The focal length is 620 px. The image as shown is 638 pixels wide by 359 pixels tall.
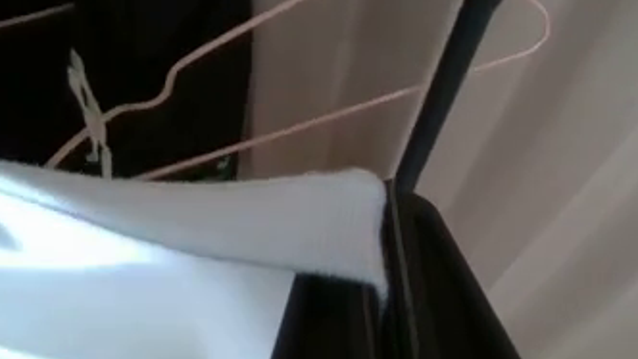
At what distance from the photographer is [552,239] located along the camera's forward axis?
0.909m

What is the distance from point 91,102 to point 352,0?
305 millimetres

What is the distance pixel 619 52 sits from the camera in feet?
2.143

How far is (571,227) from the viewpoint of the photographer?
2.876 feet

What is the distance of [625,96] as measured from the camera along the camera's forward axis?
0.685 metres

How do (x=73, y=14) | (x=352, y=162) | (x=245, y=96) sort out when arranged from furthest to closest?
(x=352, y=162) > (x=245, y=96) > (x=73, y=14)

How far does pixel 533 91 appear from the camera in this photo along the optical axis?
72.8 centimetres

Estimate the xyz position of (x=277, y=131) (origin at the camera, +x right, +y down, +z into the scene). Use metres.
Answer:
(-0.057, -0.066, 0.878)

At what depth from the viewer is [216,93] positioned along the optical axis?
70.1 centimetres

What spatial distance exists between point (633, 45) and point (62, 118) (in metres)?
0.565

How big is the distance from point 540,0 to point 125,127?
437 mm

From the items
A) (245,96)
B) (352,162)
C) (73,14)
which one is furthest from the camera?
(352,162)

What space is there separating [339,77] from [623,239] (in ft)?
1.502

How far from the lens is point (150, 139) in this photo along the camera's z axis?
2.228ft

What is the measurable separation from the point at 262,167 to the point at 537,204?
1.336 feet

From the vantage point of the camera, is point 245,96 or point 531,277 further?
point 531,277

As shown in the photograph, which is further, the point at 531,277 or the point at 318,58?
the point at 531,277

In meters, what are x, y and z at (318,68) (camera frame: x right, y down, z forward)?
(-0.001, -0.139, 0.797)

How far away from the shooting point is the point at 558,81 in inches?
27.80

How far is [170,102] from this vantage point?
0.662 meters

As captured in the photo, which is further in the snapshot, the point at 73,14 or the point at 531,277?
the point at 531,277

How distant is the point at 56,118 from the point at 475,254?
2.212 ft

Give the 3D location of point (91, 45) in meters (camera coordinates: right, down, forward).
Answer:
(-0.201, -0.118, 0.561)
